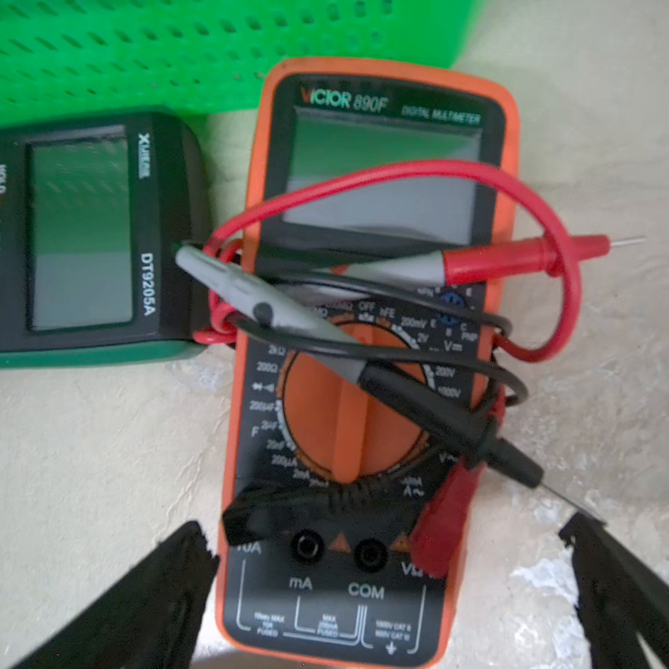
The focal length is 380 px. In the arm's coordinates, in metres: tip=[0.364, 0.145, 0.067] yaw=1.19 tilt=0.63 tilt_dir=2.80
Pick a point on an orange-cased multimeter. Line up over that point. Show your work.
Orange-cased multimeter: pixel (325, 593)
Going straight down, the gripper lands at: (391, 527)
Offset right in the picture ~ -0.019 m
Offset up in the picture ~ -0.019 m
Picture right, in the arm's axes = (cos(yaw), sin(yaw)) = (cos(1.19), sin(1.19)) = (0.372, 0.928)
Picture up, in the arm's axes = (-sin(yaw), cos(yaw)) = (-0.928, 0.372)
Move = offset right * picture right + offset up * picture up = -0.019 * (0.372, 0.928) + (-0.019) * (-0.928, 0.372) = (0.011, -0.025) m
New position = tip + move = (0.364, 0.145) + (0.011, -0.025) = (0.375, 0.120) m
Length of the move = sqrt(0.011**2 + (-0.025)**2) = 0.027 m
Lined up to begin with (within 0.02 m)? 0.027 >= 0.02, so no
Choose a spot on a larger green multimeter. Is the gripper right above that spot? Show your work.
Larger green multimeter: pixel (24, 228)
Going straight down, the gripper lands at: (391, 527)
Offset right in the picture ~ -0.133 m
Offset up in the picture ~ 0.089 m
Picture right, in the arm's axes = (cos(yaw), sin(yaw)) = (cos(1.19), sin(1.19)) = (0.372, 0.928)
Picture up, in the arm's axes = (-sin(yaw), cos(yaw)) = (-0.928, 0.372)
Move = offset right * picture right + offset up * picture up = -0.133 * (0.372, 0.928) + 0.089 * (-0.928, 0.372) = (-0.132, -0.090) m
New position = tip + move = (0.364, 0.145) + (-0.132, -0.090) = (0.232, 0.055) m
Length of the move = sqrt((-0.132)**2 + (-0.090)**2) = 0.160 m
Lined up (within 0.02 m)? 0.160 >= 0.02, so no
